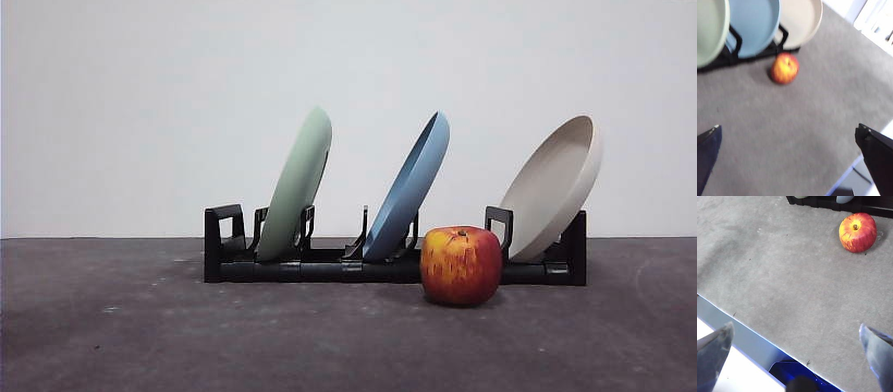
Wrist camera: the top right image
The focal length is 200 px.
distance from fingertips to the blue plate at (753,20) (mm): 445
